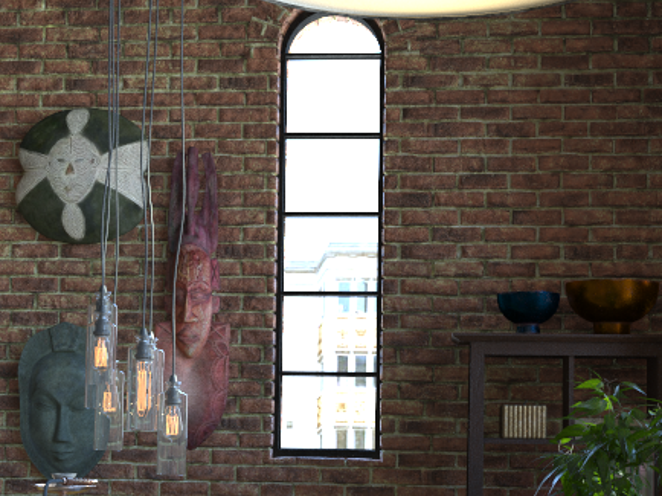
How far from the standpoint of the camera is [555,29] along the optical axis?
5.17 meters

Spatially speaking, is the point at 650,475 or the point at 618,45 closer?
the point at 650,475

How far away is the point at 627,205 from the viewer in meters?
5.07

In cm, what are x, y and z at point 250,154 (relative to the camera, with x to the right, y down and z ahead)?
(-31, -36, 520)

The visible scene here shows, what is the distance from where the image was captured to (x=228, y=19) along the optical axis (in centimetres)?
526

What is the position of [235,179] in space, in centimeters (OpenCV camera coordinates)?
(-37, -26, 518)

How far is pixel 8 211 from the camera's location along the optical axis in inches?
206

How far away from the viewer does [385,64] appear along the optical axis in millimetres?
5219

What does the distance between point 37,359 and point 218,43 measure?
55.2 inches

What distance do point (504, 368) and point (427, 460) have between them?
444 mm

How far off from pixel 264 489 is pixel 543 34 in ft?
6.61

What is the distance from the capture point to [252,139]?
17.1 ft

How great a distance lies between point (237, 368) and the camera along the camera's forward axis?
16.7 feet

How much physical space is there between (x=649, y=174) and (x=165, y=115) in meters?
1.85

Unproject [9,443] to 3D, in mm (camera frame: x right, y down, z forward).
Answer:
(-1236, 751, 5111)

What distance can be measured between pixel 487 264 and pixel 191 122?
1.27 meters

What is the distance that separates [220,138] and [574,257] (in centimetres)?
142

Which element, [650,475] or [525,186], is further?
[525,186]

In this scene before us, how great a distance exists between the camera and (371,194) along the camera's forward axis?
527cm

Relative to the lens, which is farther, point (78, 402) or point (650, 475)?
point (78, 402)

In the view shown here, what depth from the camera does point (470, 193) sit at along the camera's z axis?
5114mm
